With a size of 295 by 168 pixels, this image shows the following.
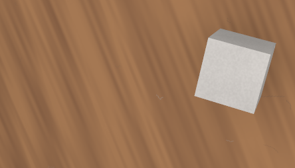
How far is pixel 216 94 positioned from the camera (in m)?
0.163

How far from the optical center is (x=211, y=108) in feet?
0.615

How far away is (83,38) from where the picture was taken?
0.199 m

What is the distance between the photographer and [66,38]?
0.202m

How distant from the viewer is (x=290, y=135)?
0.179 metres

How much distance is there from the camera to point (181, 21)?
0.598 feet

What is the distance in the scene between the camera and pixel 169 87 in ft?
0.627

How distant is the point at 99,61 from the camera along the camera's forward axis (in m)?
0.199
